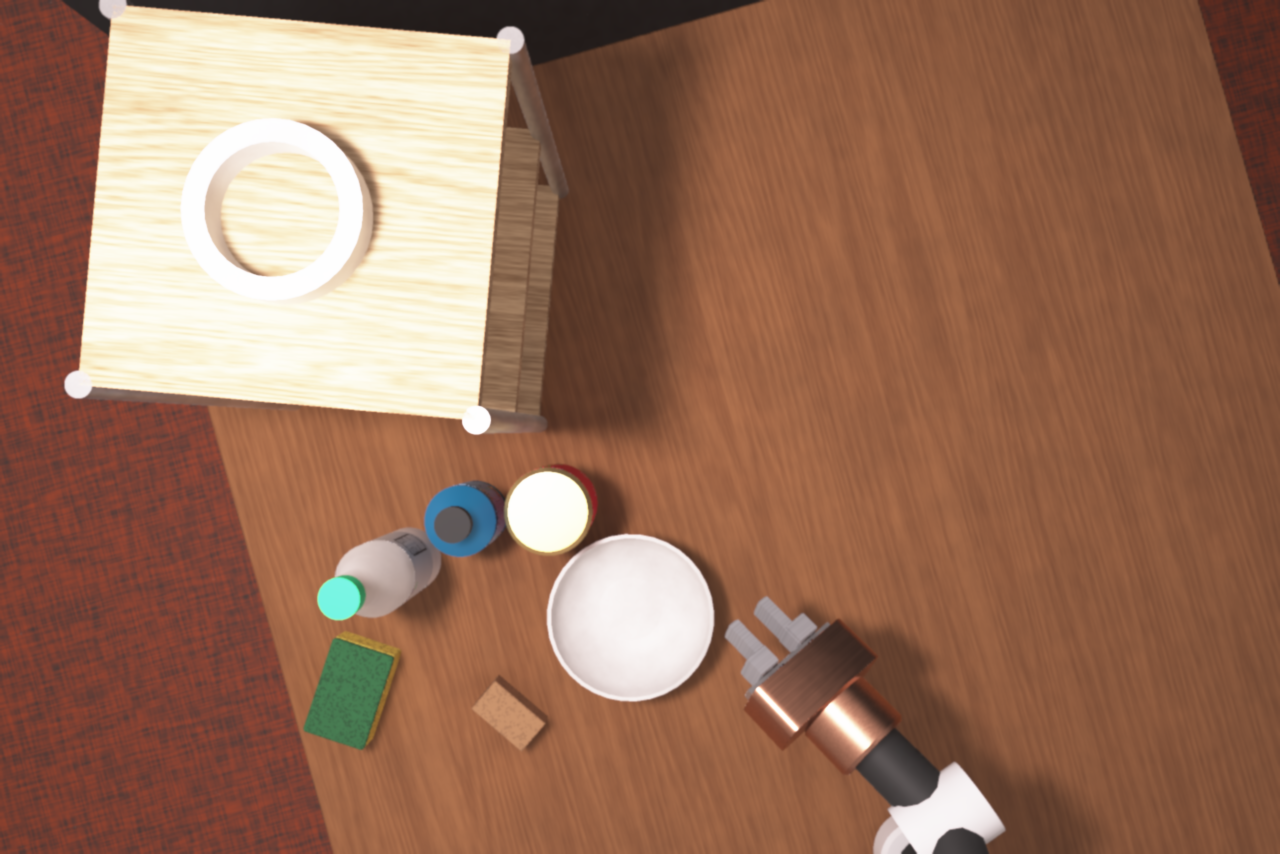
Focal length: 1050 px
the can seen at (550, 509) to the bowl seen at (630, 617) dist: 0.166 m.
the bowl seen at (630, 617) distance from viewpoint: 0.983 m.
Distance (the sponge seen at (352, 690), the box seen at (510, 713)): 0.144 m.
